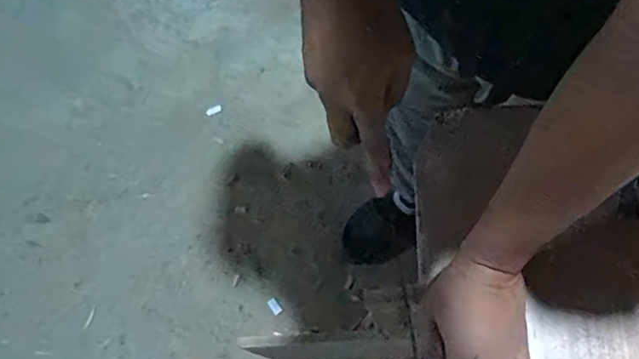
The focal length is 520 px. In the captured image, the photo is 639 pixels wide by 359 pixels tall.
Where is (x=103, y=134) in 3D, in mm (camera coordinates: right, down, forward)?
(-574, -111, 1510)

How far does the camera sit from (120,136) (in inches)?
59.24

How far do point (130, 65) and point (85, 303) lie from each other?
0.681 meters

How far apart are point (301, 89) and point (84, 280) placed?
0.745 m

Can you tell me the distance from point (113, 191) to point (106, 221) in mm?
81

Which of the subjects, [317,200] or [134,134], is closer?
[317,200]

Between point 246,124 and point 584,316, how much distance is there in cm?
112.9

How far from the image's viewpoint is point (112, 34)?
1.636 metres

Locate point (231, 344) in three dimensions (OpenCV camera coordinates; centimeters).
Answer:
(-20.6, 39.7, 123.7)

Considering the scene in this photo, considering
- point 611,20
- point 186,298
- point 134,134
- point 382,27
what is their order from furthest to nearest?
point 134,134 > point 186,298 > point 382,27 > point 611,20

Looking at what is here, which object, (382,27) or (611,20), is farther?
(382,27)

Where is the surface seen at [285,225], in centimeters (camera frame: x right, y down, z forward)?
(-8.0, 12.4, 135.0)

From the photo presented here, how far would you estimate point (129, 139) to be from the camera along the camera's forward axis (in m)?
1.495

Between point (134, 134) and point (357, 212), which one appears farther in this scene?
point (134, 134)

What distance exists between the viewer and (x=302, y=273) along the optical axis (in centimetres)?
128.3

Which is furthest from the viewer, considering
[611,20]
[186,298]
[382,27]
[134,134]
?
[134,134]

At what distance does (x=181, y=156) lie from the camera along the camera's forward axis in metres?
1.445

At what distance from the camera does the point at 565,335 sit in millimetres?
455

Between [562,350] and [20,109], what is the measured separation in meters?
1.612

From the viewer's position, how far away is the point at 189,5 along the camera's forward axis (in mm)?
1647

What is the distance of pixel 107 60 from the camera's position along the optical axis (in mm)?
1605

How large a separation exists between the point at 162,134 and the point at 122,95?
0.620ft

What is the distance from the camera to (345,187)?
1344mm
